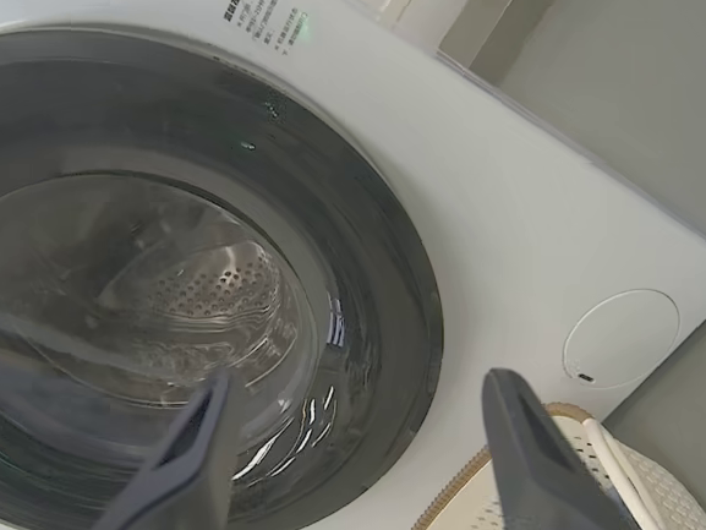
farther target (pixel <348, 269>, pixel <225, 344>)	pixel <225, 344>
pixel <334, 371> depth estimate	46.6 centimeters
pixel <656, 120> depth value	71.8 centimeters
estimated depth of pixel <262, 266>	48.0 centimeters
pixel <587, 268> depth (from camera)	47.3 centimeters
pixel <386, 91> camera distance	38.4 centimeters
